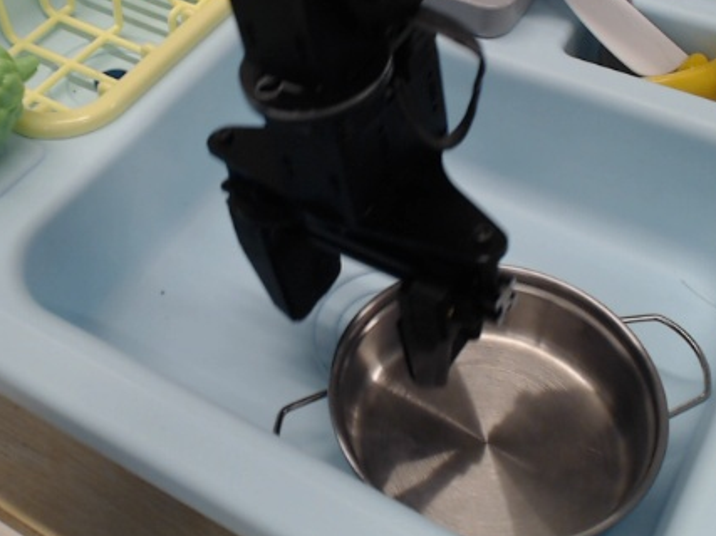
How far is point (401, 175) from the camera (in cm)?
28.6
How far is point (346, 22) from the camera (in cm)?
24.3
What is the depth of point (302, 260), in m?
0.33
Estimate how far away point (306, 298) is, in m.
0.34
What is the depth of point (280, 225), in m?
0.32
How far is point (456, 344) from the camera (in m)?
0.31
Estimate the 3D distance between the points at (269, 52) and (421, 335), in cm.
9.5
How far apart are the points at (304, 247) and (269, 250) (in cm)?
1.9
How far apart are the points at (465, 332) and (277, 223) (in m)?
0.07
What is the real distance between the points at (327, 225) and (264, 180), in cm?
2.6
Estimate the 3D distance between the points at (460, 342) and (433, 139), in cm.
6.6
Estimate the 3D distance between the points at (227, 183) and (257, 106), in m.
0.08
